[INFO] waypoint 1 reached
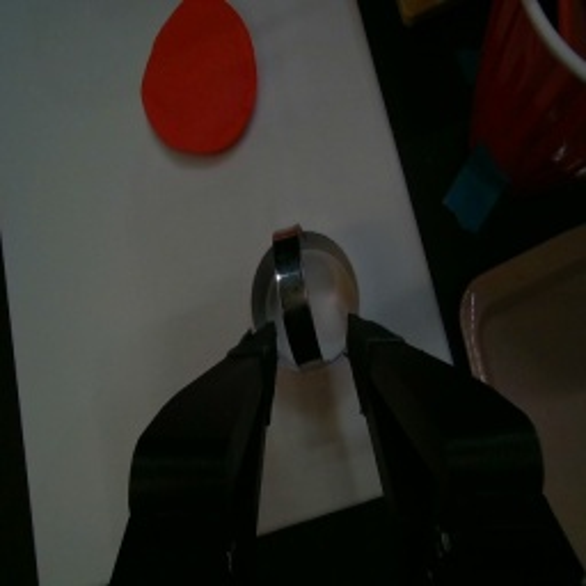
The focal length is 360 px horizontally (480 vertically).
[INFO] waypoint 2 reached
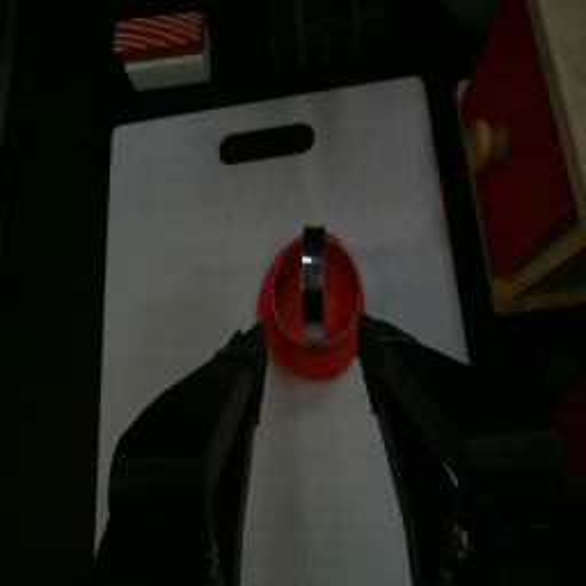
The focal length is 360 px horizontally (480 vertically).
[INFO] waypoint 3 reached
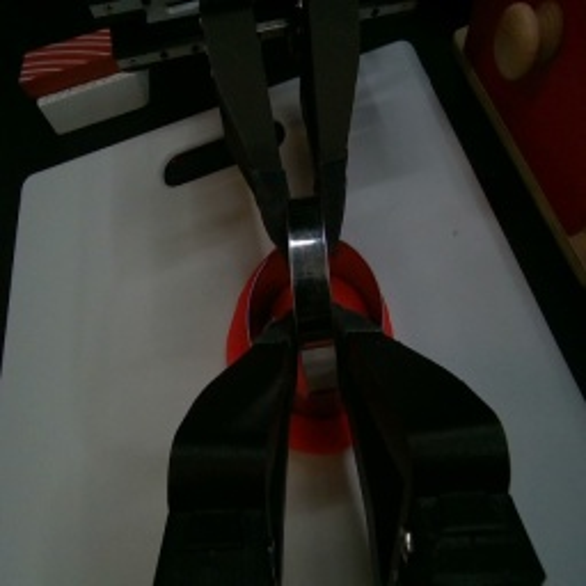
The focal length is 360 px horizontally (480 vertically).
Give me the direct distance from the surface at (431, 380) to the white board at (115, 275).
The Euclidean distance from the surface at (431, 380) to the white board at (115, 275) measures 0.191 metres.
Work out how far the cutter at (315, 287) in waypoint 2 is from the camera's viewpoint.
The range from the camera to the cutter at (315, 287) in waypoint 2 is 0.200 metres.
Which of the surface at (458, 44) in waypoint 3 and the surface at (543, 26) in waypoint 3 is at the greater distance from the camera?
Checking the surface at (458, 44) in waypoint 3 against the surface at (543, 26) in waypoint 3, the farther from the camera turns out to be the surface at (458, 44) in waypoint 3.
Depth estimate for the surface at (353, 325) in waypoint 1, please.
Along the camera's viewing axis, the surface at (353, 325) in waypoint 1 is 0.134 metres out.
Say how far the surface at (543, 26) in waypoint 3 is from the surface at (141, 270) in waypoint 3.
The distance of the surface at (543, 26) in waypoint 3 from the surface at (141, 270) in waypoint 3 is about 0.224 metres.
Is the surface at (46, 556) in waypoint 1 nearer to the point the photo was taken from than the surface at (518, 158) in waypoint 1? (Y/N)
N.
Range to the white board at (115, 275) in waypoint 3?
The z-distance from the camera to the white board at (115, 275) in waypoint 3 is 0.215 metres.
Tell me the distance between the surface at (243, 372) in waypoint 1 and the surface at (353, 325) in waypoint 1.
The estimated distance from the surface at (353, 325) in waypoint 1 to the surface at (243, 372) in waypoint 1 is 0.050 metres.
